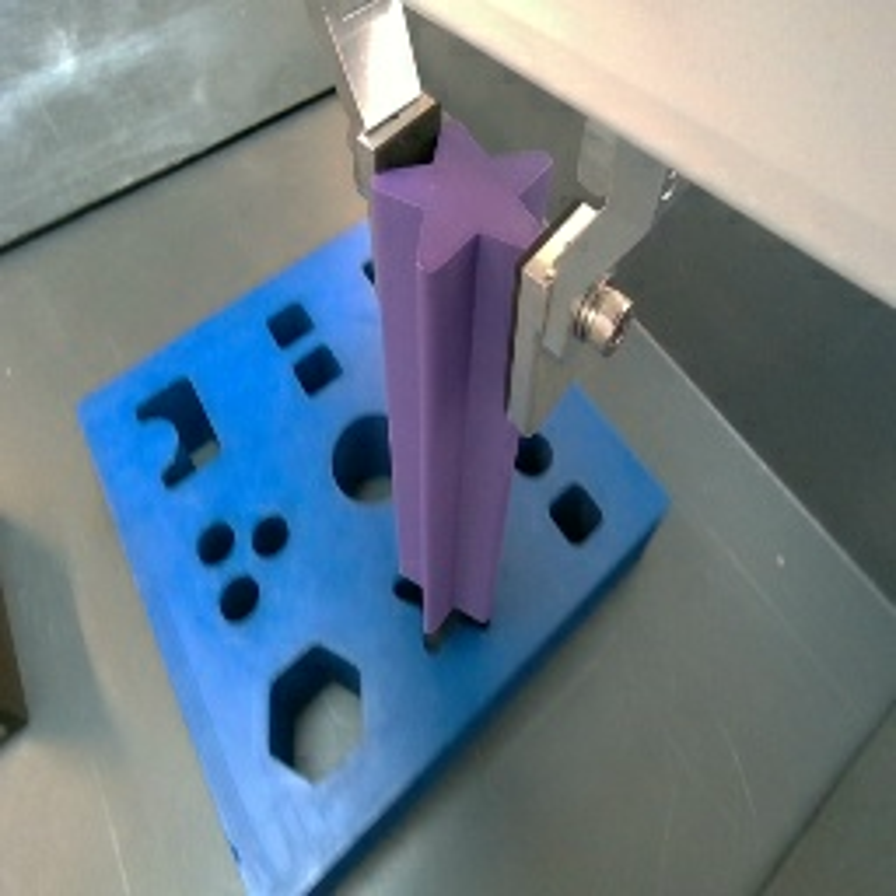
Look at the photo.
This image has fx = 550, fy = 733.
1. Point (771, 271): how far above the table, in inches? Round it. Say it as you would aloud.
three inches
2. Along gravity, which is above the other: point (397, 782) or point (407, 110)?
point (407, 110)
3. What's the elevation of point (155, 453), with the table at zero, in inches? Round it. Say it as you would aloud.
two inches
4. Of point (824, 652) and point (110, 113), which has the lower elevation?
point (824, 652)
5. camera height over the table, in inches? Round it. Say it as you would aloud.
eleven inches
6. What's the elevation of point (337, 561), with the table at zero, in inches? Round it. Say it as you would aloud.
two inches
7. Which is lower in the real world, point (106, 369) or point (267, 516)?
point (106, 369)
